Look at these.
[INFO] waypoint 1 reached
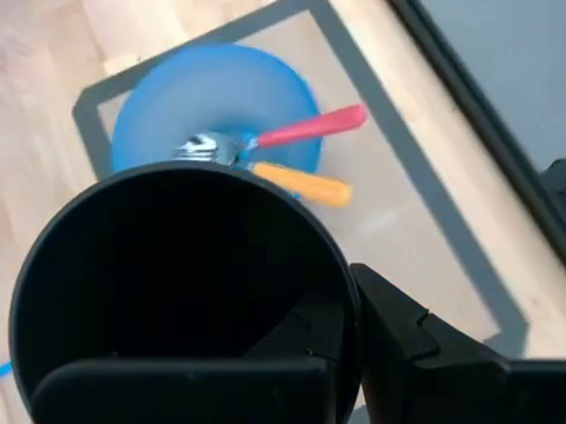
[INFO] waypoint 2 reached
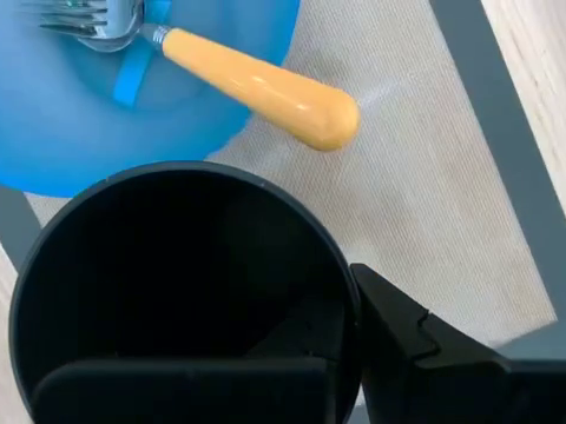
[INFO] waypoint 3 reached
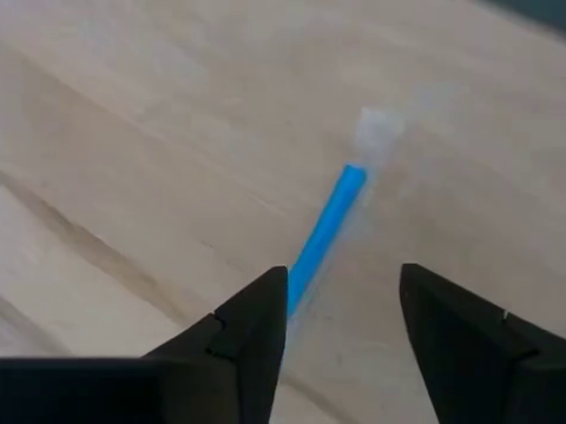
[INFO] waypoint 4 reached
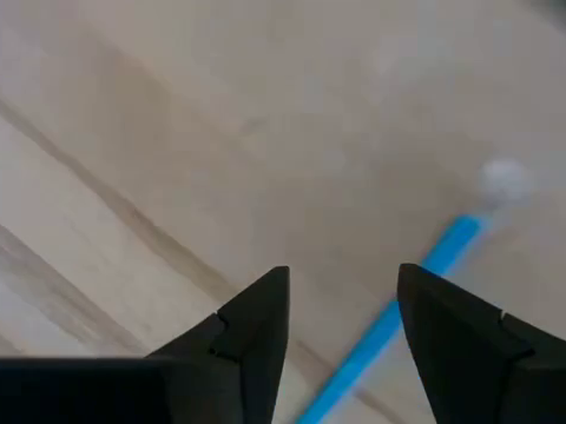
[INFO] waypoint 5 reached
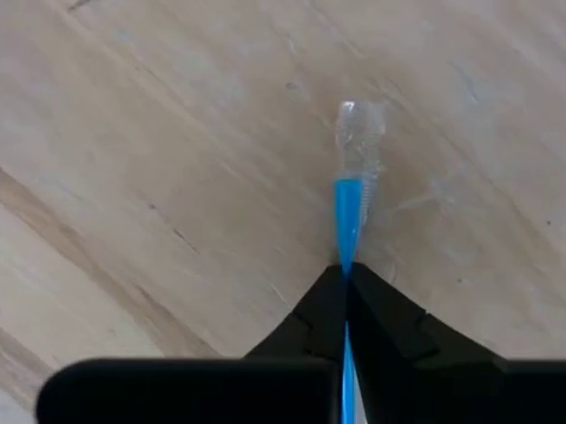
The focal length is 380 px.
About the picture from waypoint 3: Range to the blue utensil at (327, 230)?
The blue utensil at (327, 230) sits 0.127 m from the camera.
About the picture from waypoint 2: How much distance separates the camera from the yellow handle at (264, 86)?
The yellow handle at (264, 86) has a depth from the camera of 0.118 m.
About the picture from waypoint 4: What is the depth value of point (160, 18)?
The z-distance from the camera to point (160, 18) is 0.141 m.
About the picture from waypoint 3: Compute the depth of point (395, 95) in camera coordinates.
The distance between the lens and point (395, 95) is 0.119 m.
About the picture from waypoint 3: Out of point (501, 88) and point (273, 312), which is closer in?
Looking at point (501, 88) and point (273, 312), the camera sits closer to point (273, 312).
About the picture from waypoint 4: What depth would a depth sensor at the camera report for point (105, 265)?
Looking through the camera, point (105, 265) is about 0.164 m away.
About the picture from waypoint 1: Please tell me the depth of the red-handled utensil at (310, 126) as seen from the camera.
Seen from the camera, the red-handled utensil at (310, 126) lies at a depth of 0.287 m.
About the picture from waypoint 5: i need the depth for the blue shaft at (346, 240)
The blue shaft at (346, 240) is at a depth of 0.094 m.
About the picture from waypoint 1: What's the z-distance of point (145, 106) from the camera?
Measured from the camera, point (145, 106) is 0.337 m away.
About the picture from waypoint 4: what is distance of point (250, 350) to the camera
From the lens, point (250, 350) is about 0.062 m away.
